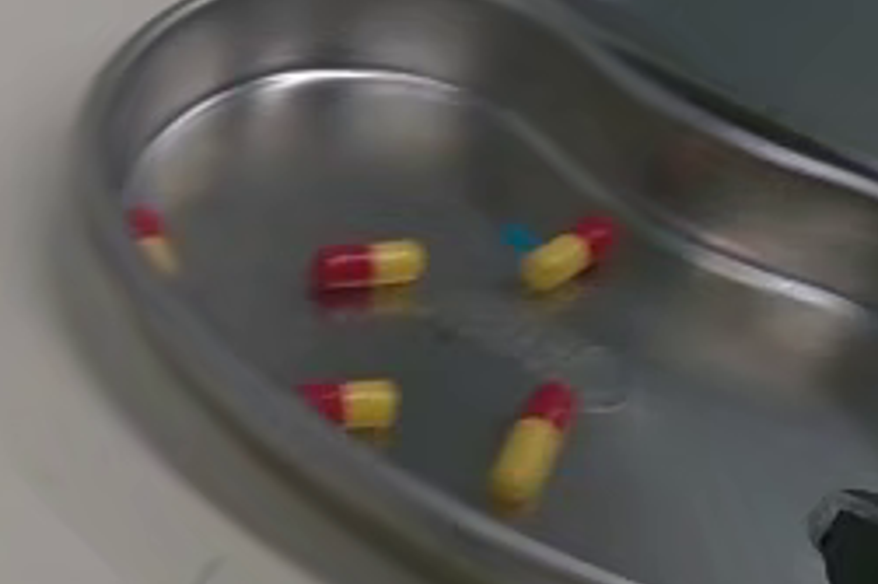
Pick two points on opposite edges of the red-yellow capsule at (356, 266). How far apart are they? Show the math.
Real size ≈ 2.1 cm
Endpoints: (311, 273), (425, 257)
Size in pixels = sqrt((425 - 311)^2 + (273 - 257)^2) = 115 px
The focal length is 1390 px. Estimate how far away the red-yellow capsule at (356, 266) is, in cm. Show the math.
Depth = focal length * real size / size in pixels = 1390 * 2.1 / 115 = 25.4 cm
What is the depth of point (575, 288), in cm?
24.9
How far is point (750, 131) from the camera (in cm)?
25.2
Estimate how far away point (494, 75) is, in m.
0.28
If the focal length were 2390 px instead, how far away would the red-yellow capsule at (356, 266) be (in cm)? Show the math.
Depth = focal length * real size / size in pixels = 2390 * 2.1 / 115 = 43.6 cm
